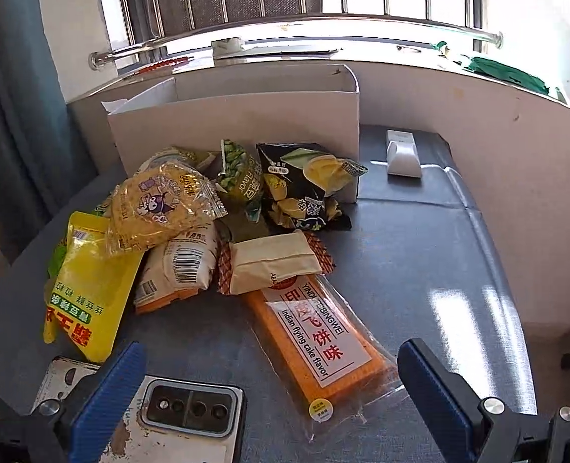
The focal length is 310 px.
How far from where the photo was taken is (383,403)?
15.9cm

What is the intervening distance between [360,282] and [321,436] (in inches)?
4.91

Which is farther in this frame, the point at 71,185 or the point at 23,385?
the point at 71,185

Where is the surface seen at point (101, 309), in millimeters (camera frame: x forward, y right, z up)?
(195, -138, -56)

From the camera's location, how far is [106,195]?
393 millimetres

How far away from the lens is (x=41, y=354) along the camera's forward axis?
0.189m

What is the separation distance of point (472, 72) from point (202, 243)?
0.587 m

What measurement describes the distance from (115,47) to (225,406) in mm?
1145

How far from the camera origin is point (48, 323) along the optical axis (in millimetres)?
171

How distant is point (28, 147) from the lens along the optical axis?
54.0cm

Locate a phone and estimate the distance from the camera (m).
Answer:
(175, 433), 0.141 m

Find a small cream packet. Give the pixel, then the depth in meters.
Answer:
(275, 259), 0.219 meters

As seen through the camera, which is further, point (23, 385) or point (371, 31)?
point (371, 31)

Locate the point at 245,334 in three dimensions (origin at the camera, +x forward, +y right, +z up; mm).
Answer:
(207, -28, -73)

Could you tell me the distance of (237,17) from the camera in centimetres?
81.8

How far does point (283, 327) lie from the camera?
19.6 cm

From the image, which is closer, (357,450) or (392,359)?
(357,450)

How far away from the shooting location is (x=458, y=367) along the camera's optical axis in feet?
0.558

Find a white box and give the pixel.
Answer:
[235,120]

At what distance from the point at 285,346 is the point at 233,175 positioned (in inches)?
5.47
